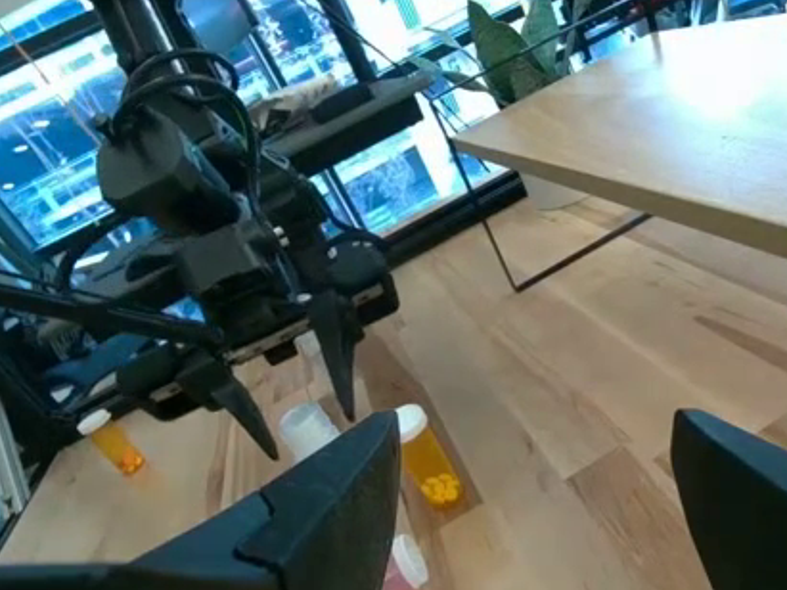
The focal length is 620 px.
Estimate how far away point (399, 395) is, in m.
0.49
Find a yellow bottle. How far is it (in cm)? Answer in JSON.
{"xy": [426, 462], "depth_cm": 34.3}
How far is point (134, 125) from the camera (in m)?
0.35
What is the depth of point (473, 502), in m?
0.35
